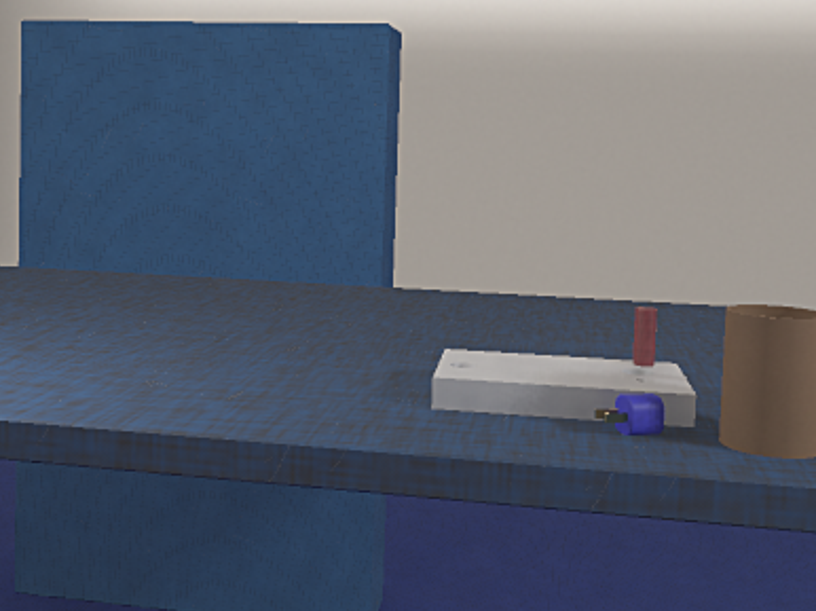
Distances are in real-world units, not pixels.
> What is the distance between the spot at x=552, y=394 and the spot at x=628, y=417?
6.7 cm.
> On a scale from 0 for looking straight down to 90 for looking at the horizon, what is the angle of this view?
82°.
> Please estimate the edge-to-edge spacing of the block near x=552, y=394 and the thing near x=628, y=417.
1.5 cm.
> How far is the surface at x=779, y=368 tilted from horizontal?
90°.
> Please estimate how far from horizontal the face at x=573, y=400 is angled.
90°.
